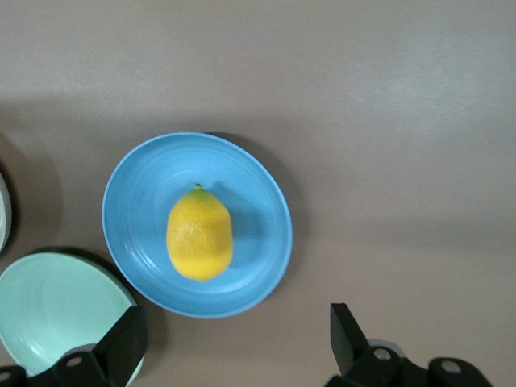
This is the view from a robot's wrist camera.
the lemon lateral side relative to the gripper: left
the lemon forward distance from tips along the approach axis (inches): 4.4
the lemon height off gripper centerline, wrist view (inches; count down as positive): -0.5
